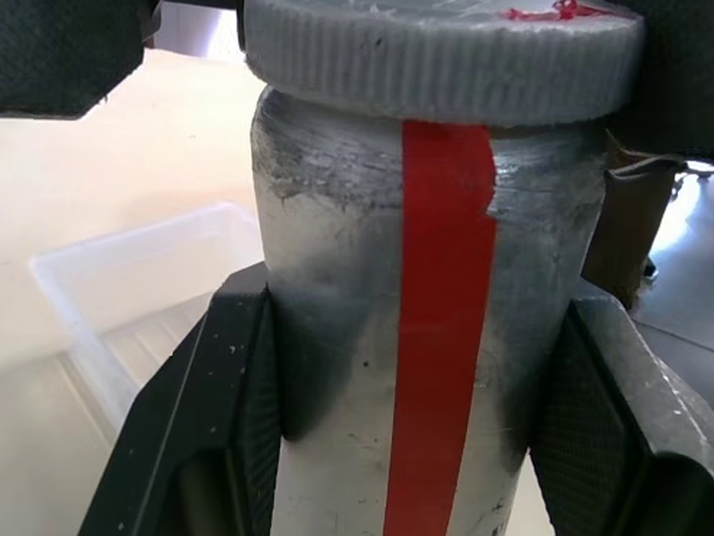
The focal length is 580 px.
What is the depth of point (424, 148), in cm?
5.9
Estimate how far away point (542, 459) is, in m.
0.082
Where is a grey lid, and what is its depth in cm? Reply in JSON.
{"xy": [434, 47], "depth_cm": 5.4}
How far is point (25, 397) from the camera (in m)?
0.219
